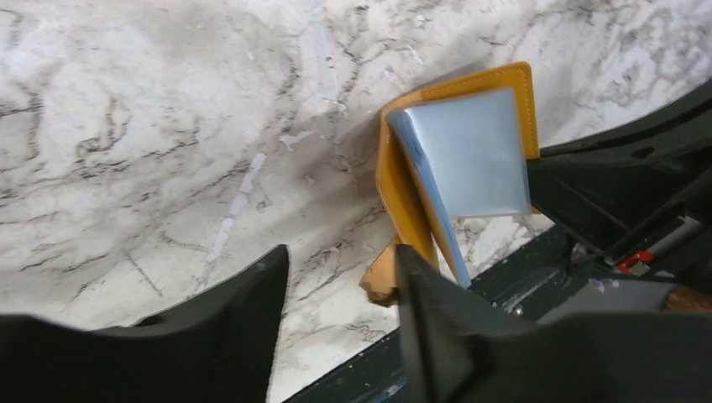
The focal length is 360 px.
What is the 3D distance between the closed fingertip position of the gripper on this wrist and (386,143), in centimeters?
6.0

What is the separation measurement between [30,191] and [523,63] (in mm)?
231

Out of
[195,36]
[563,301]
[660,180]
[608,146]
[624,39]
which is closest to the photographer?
[195,36]

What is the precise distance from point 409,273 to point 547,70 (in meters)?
0.25

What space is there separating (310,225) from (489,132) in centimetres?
11.3

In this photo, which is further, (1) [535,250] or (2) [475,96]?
(1) [535,250]

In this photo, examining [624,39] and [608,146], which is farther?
[624,39]

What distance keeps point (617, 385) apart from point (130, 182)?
0.18m

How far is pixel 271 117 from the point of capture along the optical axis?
0.593 ft

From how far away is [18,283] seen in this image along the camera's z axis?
0.492 ft

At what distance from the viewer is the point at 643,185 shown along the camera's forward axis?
18.7 centimetres

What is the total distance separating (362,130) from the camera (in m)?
0.21

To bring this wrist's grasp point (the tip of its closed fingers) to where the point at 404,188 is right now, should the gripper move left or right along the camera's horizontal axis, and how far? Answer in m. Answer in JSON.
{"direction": "right", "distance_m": 0.029}

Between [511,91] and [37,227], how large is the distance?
226 millimetres

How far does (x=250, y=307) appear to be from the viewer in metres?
0.09

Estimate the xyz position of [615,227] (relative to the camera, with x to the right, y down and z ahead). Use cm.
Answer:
(14.6, 1.2, 20.7)

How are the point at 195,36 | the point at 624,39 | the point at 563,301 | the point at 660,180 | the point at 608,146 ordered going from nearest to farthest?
the point at 195,36 → the point at 660,180 → the point at 608,146 → the point at 624,39 → the point at 563,301

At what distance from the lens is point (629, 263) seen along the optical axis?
19.9cm

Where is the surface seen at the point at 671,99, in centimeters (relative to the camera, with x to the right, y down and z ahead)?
(35.0, -12.0, 40.5)

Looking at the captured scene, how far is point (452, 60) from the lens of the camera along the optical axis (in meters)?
0.23

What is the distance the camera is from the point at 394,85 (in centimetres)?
21.1

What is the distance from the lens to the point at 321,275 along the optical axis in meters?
0.23

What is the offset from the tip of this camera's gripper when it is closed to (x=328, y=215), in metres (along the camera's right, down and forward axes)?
(-0.011, -0.013, 0.071)

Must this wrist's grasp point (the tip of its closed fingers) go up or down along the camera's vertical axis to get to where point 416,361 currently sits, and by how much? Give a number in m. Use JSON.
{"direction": "down", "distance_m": 0.023}

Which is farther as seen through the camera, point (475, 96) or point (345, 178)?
point (345, 178)

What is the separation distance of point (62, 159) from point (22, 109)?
0.02 m

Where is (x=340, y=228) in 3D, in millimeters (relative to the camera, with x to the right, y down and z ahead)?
(-12, 14, 228)
